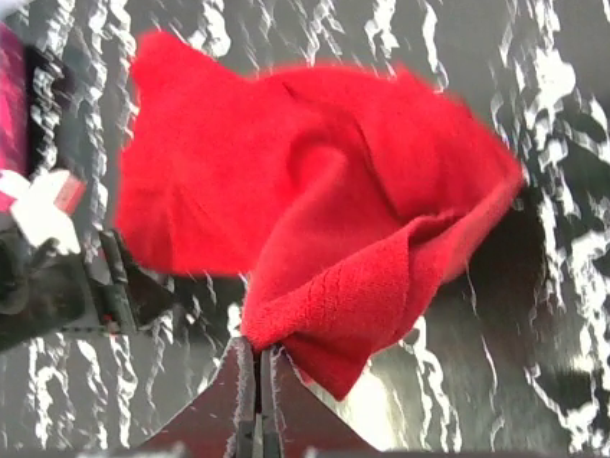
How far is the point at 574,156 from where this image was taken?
44.8 centimetres

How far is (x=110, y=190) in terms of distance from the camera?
0.674 metres

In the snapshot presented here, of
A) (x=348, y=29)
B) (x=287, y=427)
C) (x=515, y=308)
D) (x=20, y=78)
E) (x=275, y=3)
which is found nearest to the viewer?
(x=287, y=427)

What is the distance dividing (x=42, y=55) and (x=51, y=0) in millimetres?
82

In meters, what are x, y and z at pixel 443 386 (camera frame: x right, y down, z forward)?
(0.112, 0.127, 0.453)

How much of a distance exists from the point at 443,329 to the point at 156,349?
0.308 metres

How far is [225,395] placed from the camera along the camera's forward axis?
0.329 ft

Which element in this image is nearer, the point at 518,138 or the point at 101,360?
the point at 518,138

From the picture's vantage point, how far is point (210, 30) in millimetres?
649

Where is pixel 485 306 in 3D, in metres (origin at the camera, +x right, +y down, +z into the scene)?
(0.142, 0.061, 0.452)

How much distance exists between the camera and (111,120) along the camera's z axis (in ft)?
2.290

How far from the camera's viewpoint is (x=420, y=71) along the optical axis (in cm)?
52.0

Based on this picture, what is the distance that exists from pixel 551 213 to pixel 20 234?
1.349ft

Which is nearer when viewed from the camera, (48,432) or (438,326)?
(438,326)

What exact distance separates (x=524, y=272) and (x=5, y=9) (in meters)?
0.822

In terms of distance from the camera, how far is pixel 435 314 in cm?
46.8

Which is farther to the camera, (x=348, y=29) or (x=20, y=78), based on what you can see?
(x=20, y=78)

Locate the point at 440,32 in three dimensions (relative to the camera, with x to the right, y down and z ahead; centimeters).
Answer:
(11.8, -17.1, 52.0)

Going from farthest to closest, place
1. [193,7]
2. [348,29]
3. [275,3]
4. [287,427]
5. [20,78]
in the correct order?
[20,78]
[193,7]
[275,3]
[348,29]
[287,427]

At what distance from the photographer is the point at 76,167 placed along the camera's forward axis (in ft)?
2.330

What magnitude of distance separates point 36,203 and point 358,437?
1.530 feet

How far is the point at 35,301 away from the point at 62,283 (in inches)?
1.22

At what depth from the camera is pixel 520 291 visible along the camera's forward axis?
0.444 meters
